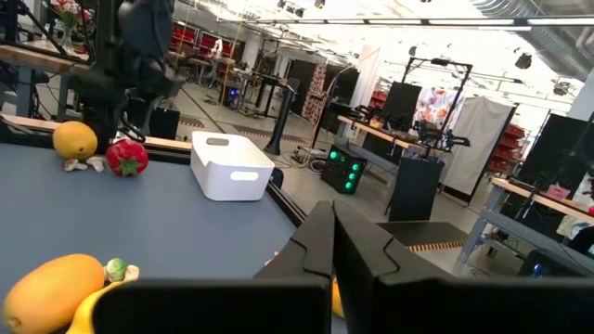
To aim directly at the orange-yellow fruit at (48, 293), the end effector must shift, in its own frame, down.
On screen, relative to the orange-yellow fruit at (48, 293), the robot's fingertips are higher.
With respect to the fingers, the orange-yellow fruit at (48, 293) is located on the left.
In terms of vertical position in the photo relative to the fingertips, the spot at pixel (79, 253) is further down.
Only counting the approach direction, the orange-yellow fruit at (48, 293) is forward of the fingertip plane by 10 centimetres.
